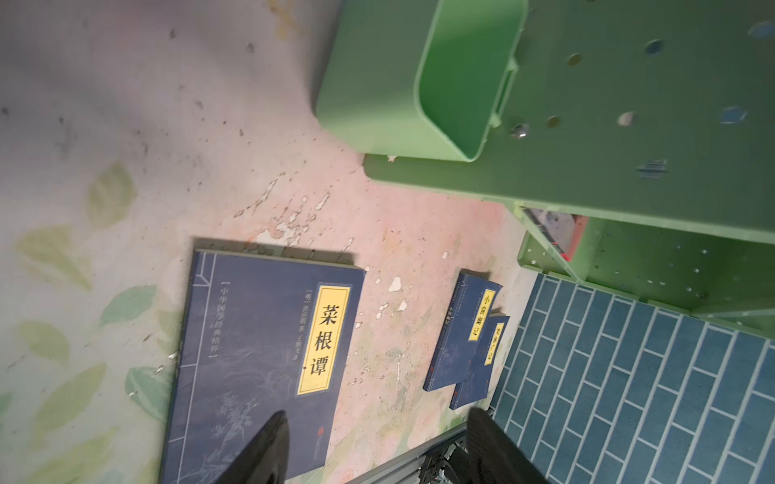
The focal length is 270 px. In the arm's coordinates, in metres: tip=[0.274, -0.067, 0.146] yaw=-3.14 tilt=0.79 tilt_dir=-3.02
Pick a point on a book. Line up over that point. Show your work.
Book: pixel (270, 309)
Where the gripper would land: (235, 295)
Gap right in the picture ≈ 0.020 m
Gap up in the picture ≈ -0.019 m
Picture right, in the arm's axes = (cos(yaw), sin(yaw)) = (cos(-3.14), sin(-3.14)) = (-1.000, -0.002)
Picture up, in the arm's axes = (-sin(yaw), cos(yaw)) = (0.002, -1.000)
Move = gap right × picture right + gap up × picture up = 0.020 × (-1.000, -0.002) + (-0.019) × (0.002, -1.000) = (-0.020, 0.019) m
Target = tip + move = (0.274, -0.067) + (-0.020, 0.019) = (0.254, -0.048) m
Length of the move = √((-0.020)² + 0.019²) = 0.028 m
Lined up already (within 0.02 m)? 0.028 ≥ 0.02, so no
